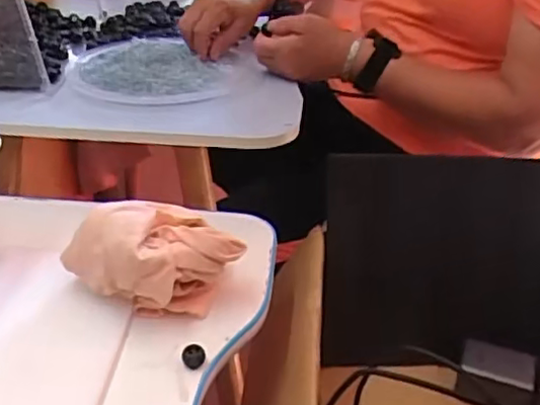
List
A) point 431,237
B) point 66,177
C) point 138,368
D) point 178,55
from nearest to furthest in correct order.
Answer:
point 138,368 → point 431,237 → point 178,55 → point 66,177

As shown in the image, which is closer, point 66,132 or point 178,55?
point 66,132

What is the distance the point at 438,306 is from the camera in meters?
0.77

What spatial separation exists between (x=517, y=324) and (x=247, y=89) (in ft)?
1.37

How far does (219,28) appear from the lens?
864 mm

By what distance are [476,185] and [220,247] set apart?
12.88 inches

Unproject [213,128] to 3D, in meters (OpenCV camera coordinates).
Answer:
(-0.064, -0.084, 0.730)

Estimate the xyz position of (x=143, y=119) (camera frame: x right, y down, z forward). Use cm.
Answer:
(-14.1, -9.2, 71.4)

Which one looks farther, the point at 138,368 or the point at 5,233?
the point at 5,233

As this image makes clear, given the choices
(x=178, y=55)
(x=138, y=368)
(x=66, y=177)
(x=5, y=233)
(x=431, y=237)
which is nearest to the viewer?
(x=138, y=368)

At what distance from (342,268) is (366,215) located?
7.3cm

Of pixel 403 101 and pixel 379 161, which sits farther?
pixel 403 101

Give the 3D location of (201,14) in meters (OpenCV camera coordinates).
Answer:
(-0.088, -0.240, 0.817)

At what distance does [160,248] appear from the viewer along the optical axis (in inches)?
20.49

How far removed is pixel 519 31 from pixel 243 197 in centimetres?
44.4

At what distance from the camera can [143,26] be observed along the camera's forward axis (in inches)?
38.28

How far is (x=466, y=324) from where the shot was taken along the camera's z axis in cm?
77.0

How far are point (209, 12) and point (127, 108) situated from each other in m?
0.19

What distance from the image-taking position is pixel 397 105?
78.5cm

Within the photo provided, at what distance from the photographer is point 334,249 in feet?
2.43

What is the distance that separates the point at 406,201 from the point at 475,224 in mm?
86

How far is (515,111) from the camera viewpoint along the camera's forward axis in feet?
2.37

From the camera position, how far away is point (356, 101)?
0.93 metres
